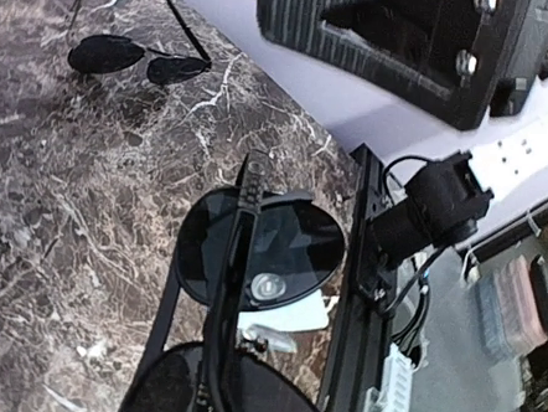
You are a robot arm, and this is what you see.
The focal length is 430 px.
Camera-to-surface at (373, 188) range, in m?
About 0.600 m.
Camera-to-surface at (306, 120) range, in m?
About 0.573 m.
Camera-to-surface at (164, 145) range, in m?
About 0.349 m.
